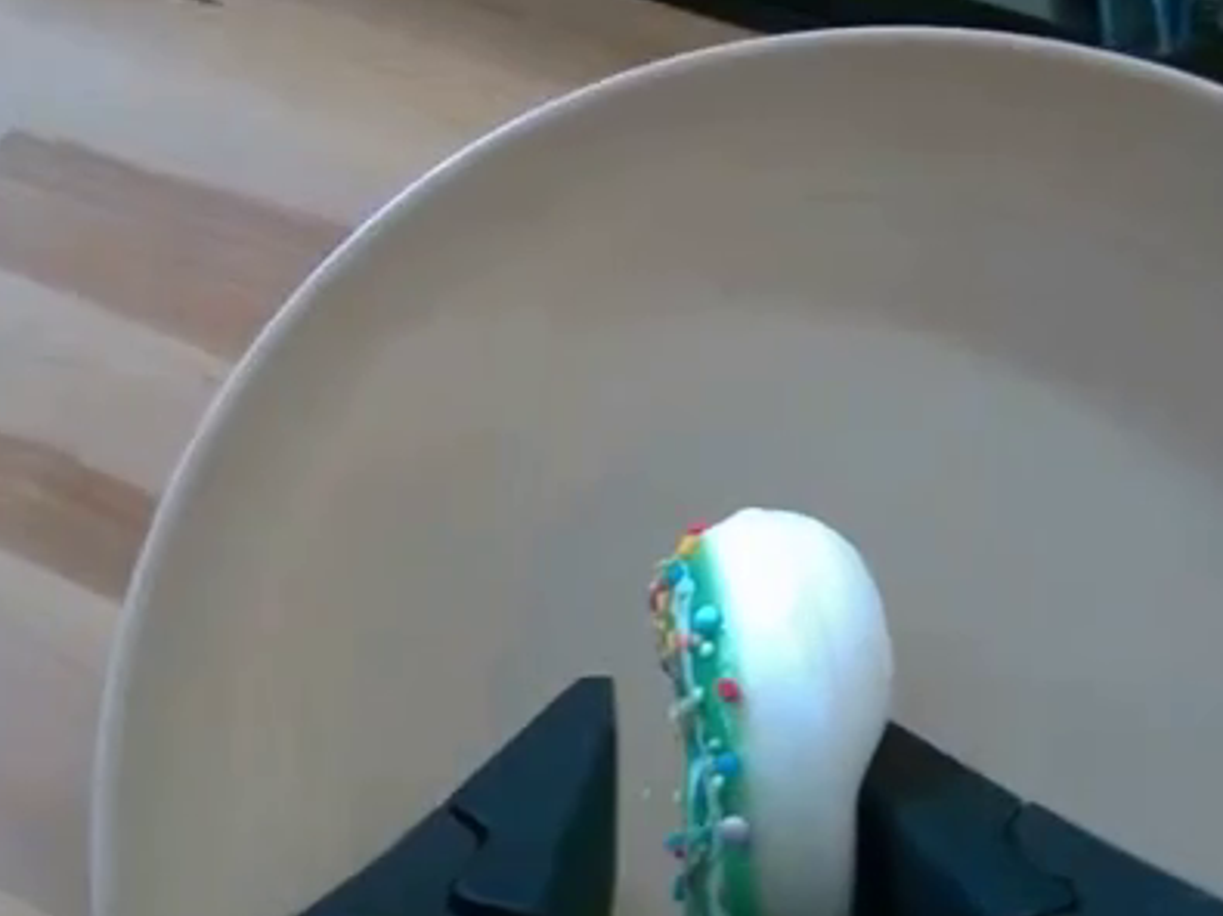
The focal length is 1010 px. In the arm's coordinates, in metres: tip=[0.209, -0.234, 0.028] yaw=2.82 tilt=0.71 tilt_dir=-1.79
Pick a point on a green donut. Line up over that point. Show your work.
Green donut: pixel (763, 762)
Where the gripper would land: (715, 717)
Offset right in the image ≈ 0.003 m
Offset up in the image ≈ -0.009 m
Image right, in the arm's axes = (cos(yaw), sin(yaw)) = (cos(2.82), sin(2.82)) = (-0.949, 0.316)
Image up, in the arm's axes = (-sin(yaw), cos(yaw)) = (-0.316, -0.949)
Move = offset right * image right + offset up * image up = 0.003 * (-0.949, 0.316) + (-0.009) * (-0.316, -0.949) = (0.000, 0.009) m
Target = tip + move = (0.209, -0.234) + (0.000, 0.009) = (0.209, -0.225) m
Length of the move = sqrt(0.000^2 + 0.009^2) = 0.009 m
Lined up before moving (within 0.02 m)? 0.009 < 0.02, so yes
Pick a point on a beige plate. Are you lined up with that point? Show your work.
Beige plate: pixel (388, 391)
Where the gripper would land: (715, 717)
Offset right in the image ≈ -0.046 m
Offset up in the image ≈ 0.051 m
Image right, in the arm's axes = (cos(yaw), sin(yaw)) = (cos(2.82), sin(2.82)) = (-0.949, 0.316)
Image up, in the arm's axes = (-sin(yaw), cos(yaw)) = (-0.316, -0.949)
Move = offset right * image right + offset up * image up = -0.046 * (-0.949, 0.316) + 0.051 * (-0.316, -0.949) = (0.028, -0.063) m
Target = tip + move = (0.209, -0.234) + (0.028, -0.063) = (0.237, -0.297) m
Length of the move = sqrt(0.028^2 + (-0.063)^2) = 0.069 m
Lined up (within 0.02 m)? 0.069 >= 0.02, so no
